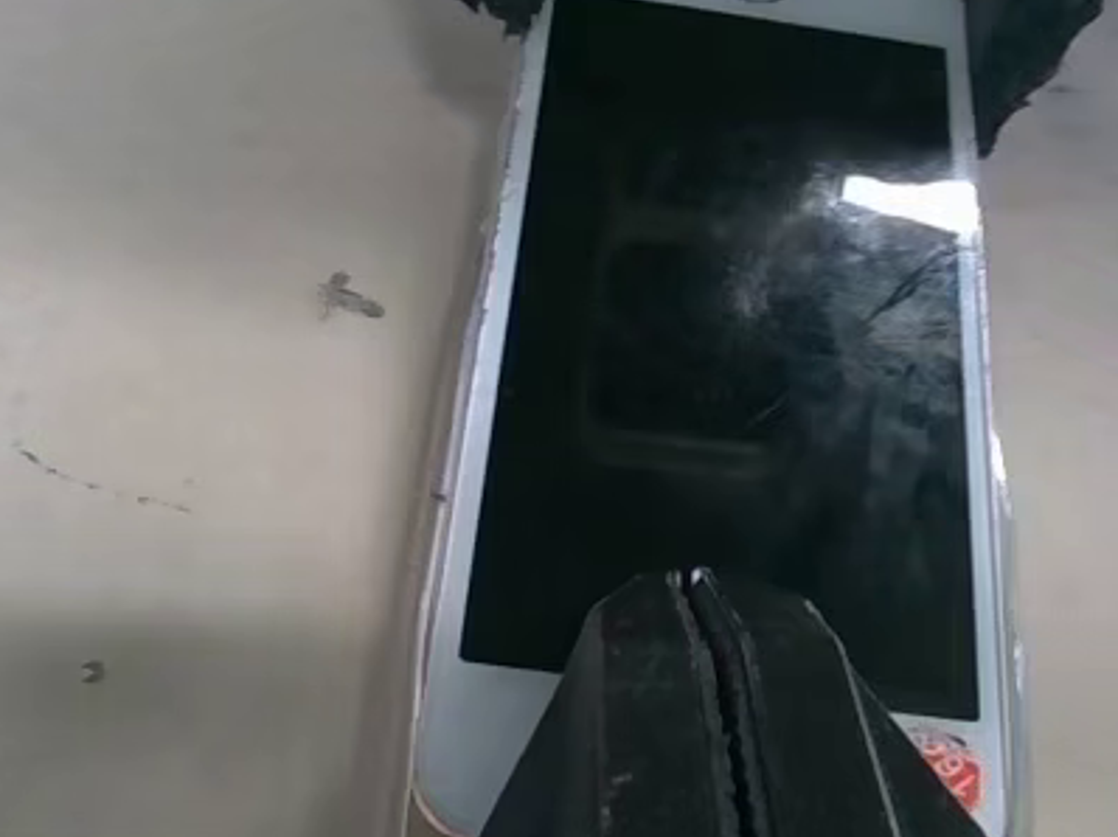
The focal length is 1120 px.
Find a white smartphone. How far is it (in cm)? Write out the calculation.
Position in the image: (728, 355)
Endpoints: (465, 374), (985, 379)
Apparent size = √((985 - 465)² + (379 - 374)²) = 520 px
True size ≈ 5.6 cm
Depth = focal length · true size / apparent size = 1120 · 5.6 / 520 = 12.1 cm
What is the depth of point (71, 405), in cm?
11.4
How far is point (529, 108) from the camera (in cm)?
12.8
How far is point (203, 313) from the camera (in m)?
0.122
